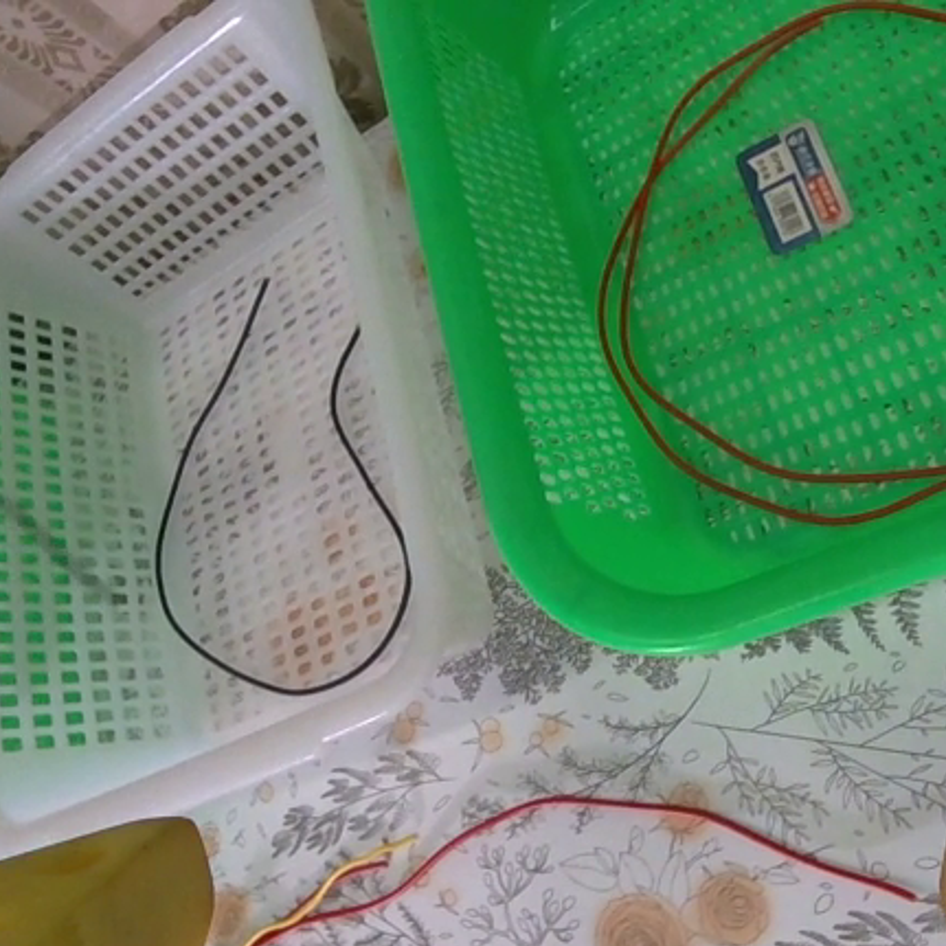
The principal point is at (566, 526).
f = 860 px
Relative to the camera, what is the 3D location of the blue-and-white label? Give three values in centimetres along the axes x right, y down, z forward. (9.8, -13.4, 35.5)
